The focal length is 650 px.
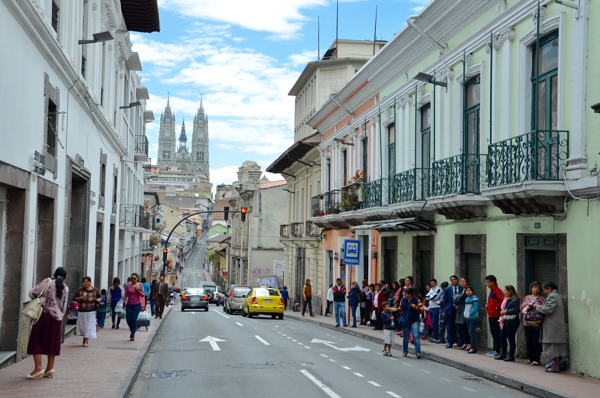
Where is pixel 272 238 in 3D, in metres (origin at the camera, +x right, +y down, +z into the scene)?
(-2.37, 3.45, 56.94)

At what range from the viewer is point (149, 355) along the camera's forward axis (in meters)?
14.1

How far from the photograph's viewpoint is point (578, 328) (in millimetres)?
11719

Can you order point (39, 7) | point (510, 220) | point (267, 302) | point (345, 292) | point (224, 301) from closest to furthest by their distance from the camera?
point (39, 7) → point (510, 220) → point (345, 292) → point (267, 302) → point (224, 301)

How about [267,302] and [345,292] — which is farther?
[267,302]

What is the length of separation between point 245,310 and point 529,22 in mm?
20316

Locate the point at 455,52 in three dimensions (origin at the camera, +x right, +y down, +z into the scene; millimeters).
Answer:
(4105, -3853, 17250)

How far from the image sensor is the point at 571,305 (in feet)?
39.2

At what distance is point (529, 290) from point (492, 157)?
292 cm

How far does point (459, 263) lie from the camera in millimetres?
17016

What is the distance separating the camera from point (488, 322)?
1479 centimetres

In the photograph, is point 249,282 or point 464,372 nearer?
point 464,372

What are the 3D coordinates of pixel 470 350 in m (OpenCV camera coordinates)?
(3.80, 3.36, 14.59)

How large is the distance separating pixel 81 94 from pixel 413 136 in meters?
10.0

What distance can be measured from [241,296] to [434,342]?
1809cm

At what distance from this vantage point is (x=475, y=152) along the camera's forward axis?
16.4m

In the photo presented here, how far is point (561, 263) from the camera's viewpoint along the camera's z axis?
12.3 metres

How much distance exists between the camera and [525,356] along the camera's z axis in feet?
44.5

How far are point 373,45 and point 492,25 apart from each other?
77.9 ft

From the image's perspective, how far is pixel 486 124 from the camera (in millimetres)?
15492

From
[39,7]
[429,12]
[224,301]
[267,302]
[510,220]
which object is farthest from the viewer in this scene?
[224,301]

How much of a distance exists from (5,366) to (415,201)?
38.3 feet
